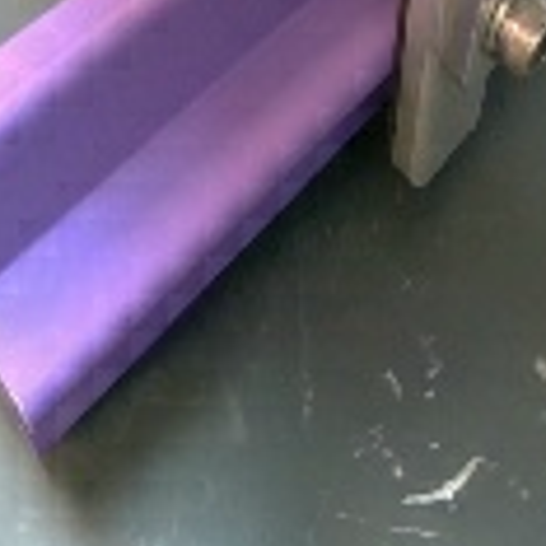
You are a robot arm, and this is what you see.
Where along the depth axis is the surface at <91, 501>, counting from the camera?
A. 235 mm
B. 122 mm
B.
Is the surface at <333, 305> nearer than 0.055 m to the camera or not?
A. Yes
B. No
B.
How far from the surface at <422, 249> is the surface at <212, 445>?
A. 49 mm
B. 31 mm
A.
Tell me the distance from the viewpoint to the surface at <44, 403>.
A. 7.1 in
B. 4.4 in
B.
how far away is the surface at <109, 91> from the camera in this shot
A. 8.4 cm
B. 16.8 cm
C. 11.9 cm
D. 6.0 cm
C.
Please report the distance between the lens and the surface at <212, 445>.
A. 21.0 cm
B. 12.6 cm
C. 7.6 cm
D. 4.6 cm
B.
